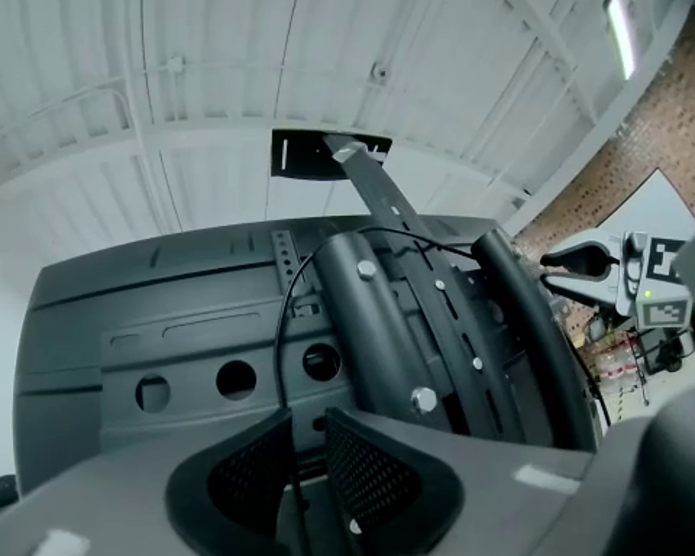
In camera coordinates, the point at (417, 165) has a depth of 1.7 m.
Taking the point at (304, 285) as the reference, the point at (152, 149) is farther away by 0.6 m.
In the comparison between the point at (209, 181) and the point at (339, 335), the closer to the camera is the point at (339, 335).
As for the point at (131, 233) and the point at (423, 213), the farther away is the point at (423, 213).
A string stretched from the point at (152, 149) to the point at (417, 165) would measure 1.9 m.
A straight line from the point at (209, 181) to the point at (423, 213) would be 2.3 m long.
